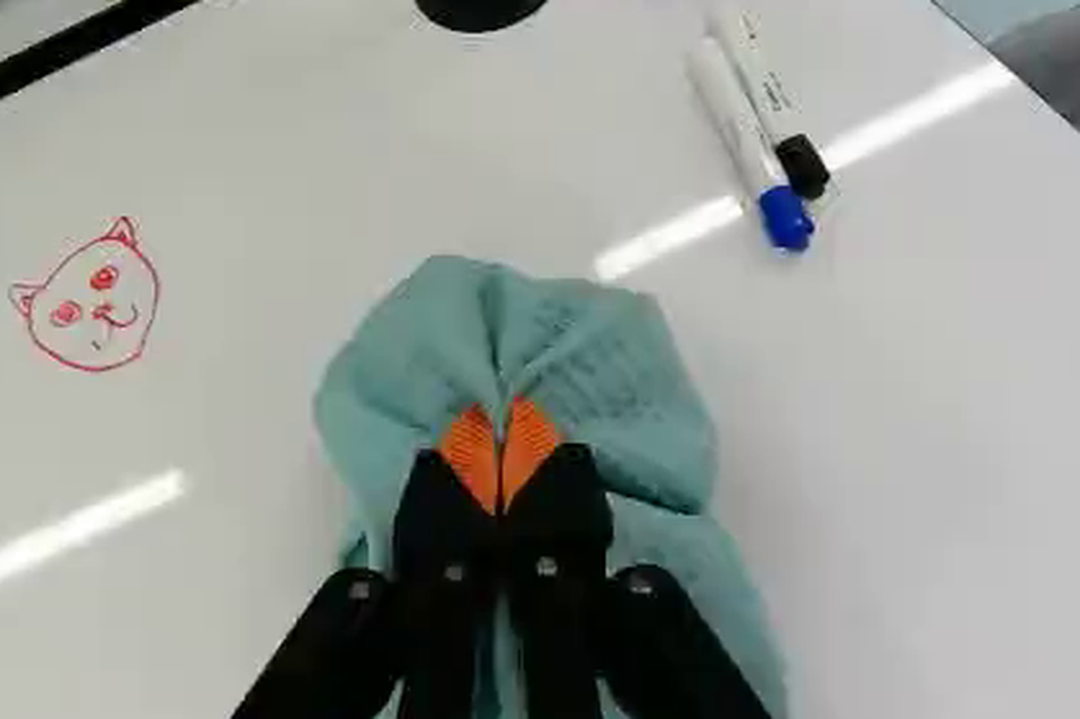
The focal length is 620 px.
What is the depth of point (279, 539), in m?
0.272
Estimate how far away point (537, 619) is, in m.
0.116
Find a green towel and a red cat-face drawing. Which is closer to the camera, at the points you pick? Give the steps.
Green towel: pixel (485, 336), depth ≈ 18.1 cm
Red cat-face drawing: pixel (91, 313), depth ≈ 33.0 cm
Compare the depths: 18.1 < 33.0
Answer: green towel
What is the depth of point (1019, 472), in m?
0.240
